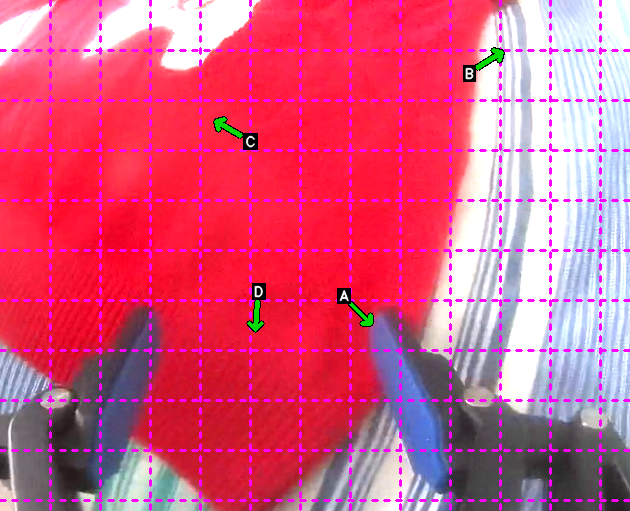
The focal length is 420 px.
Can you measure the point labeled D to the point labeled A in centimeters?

3.7

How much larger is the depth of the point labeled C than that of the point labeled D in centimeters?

3.3

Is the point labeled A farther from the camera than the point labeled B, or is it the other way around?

point labeled B

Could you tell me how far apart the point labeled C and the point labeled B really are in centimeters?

14.0

